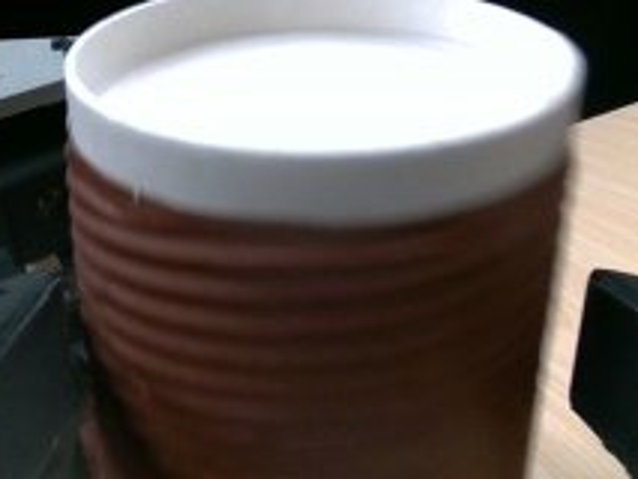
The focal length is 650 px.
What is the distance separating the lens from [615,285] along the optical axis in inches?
3.66

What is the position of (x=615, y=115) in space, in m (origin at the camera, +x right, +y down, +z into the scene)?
(0.243, -0.102, 0.562)

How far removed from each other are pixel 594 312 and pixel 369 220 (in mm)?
43

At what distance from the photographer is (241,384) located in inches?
3.05

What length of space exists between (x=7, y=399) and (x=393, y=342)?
0.04 meters

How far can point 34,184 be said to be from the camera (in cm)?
15.1

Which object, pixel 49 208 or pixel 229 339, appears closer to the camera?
pixel 229 339

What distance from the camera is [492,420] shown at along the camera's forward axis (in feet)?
0.30

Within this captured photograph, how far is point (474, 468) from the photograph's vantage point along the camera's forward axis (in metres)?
0.09

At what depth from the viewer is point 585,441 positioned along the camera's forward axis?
0.832ft

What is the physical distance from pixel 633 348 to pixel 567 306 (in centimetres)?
26.4

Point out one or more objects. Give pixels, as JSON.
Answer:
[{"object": "ribbed brown paper cup", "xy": [310, 309]}]

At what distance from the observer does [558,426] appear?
0.26 meters

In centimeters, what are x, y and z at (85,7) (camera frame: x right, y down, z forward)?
(-40.7, -40.4, 111.1)

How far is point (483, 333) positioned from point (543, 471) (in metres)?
0.19

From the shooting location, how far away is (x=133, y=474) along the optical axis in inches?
3.65

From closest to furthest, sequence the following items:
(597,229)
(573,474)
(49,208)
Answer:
1. (49,208)
2. (573,474)
3. (597,229)
